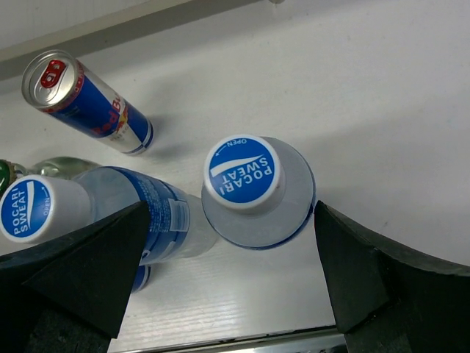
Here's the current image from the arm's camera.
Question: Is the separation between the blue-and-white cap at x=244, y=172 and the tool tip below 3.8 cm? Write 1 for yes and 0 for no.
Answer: 0

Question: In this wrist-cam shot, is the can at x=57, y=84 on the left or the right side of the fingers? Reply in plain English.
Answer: With respect to the fingers, the can at x=57, y=84 is located on the left.

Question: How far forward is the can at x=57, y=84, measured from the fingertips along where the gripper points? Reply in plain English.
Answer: The gripper's remaining advance to be level with the can at x=57, y=84 is 11.8 cm.

